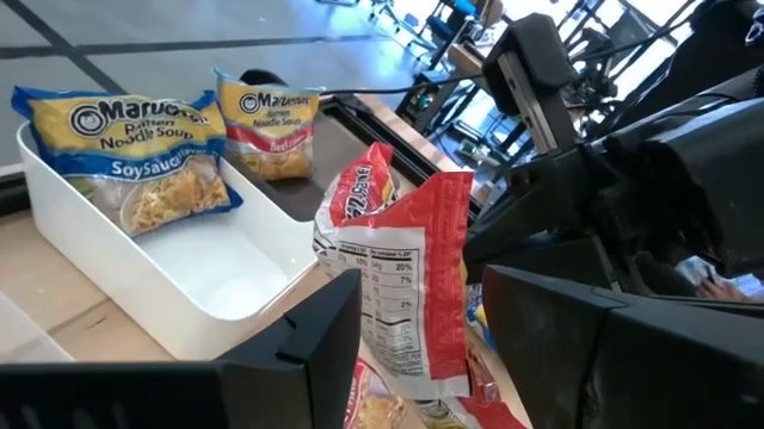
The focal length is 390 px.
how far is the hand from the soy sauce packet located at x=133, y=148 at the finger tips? 27.4 centimeters
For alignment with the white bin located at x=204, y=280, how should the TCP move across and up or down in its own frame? left 16.3 centimeters / down 10.4 centimeters
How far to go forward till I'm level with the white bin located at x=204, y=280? 18.8 centimeters
